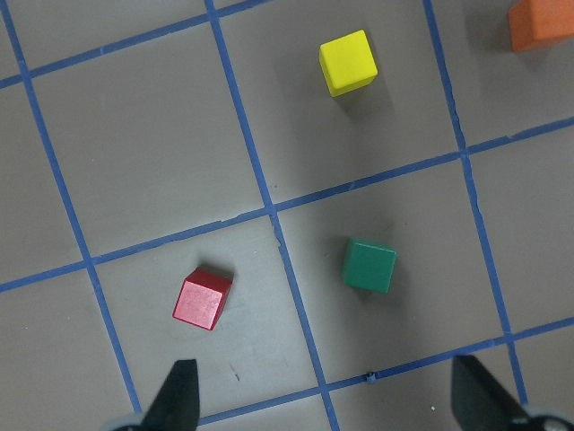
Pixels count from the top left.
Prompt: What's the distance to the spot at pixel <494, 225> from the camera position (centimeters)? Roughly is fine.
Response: Around 50 cm.

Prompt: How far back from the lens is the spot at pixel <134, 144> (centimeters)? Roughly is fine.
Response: Its depth is about 50 cm.

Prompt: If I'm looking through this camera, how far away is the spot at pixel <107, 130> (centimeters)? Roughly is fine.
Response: 50 cm from the camera.

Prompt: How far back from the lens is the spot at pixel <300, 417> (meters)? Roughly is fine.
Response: I'd estimate 0.53 m.

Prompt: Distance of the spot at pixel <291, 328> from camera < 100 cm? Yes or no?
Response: yes

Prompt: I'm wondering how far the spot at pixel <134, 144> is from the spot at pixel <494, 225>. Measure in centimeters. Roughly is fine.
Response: Looks like 45 cm.

